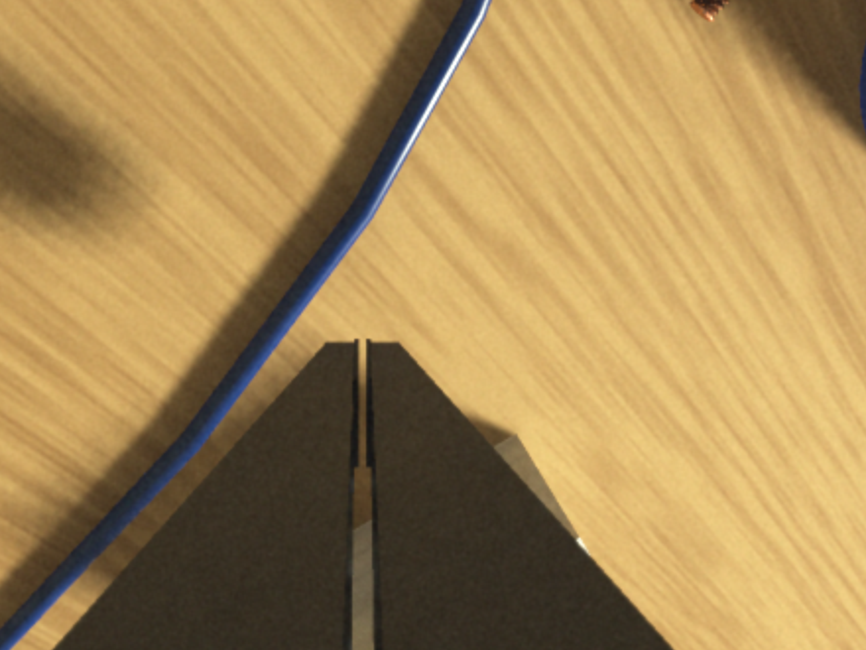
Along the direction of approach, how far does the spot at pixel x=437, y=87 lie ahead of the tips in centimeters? 1.4 cm ahead.
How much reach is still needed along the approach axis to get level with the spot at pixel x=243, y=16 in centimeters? 0.8 cm or so.
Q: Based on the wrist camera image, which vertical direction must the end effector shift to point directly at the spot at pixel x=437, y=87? Head up to aim at the spot at pixel x=437, y=87.
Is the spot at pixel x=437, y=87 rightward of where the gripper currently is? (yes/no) Yes.
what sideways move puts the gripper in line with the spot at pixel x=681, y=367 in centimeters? 6.7 cm right.
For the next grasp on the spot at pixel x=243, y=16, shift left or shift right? The answer is left.
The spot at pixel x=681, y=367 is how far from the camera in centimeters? 20.6 cm.
